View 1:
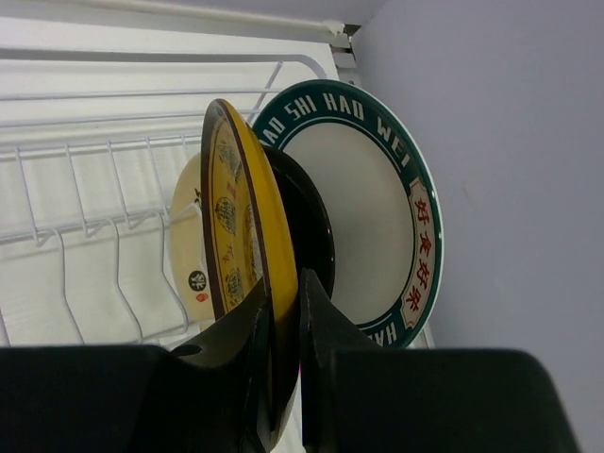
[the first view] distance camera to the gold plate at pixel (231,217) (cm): 22
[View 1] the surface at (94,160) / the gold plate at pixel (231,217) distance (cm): 17
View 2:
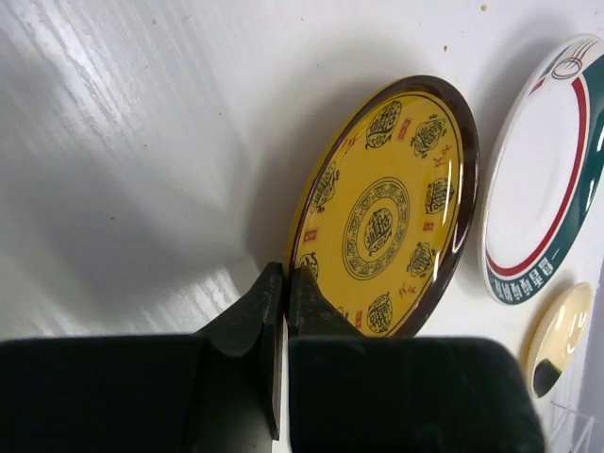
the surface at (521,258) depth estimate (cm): 30
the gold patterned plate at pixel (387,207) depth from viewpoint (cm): 18
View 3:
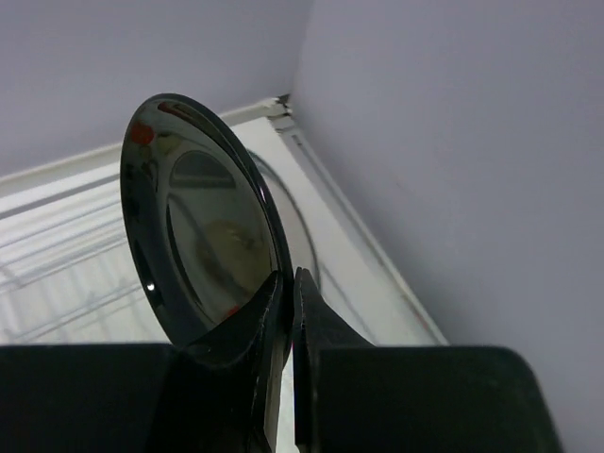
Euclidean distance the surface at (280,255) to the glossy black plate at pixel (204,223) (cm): 7
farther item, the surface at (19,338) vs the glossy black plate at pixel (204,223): surface at (19,338)
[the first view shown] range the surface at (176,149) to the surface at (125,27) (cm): 13
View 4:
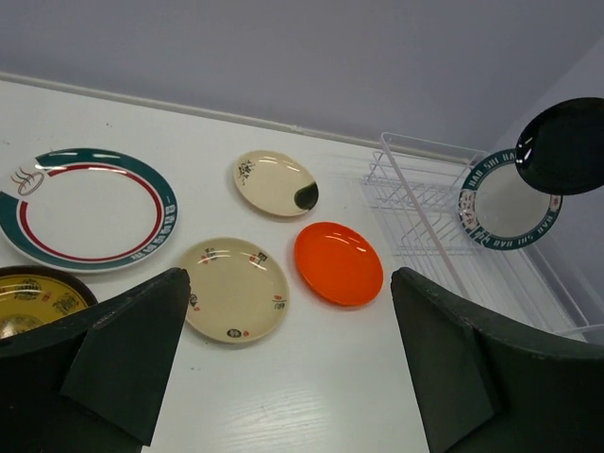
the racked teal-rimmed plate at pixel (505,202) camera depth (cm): 72
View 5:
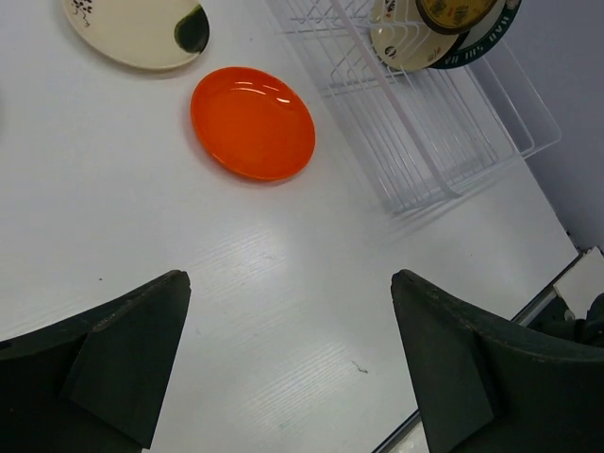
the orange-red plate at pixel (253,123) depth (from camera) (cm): 44
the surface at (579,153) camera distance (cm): 67
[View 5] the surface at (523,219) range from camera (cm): 63
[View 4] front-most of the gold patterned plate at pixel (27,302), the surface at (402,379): gold patterned plate at pixel (27,302)
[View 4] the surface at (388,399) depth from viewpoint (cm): 47
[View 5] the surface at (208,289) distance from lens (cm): 35
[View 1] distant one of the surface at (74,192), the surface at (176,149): surface at (176,149)
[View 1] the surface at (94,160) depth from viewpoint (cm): 31
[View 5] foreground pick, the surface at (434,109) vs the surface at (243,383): surface at (243,383)
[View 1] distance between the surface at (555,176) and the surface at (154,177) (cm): 36
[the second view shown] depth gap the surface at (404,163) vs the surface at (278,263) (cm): 3
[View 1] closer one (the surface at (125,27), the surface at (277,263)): surface at (277,263)
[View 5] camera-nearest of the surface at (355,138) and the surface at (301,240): surface at (301,240)
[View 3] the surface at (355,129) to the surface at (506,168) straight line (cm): 23
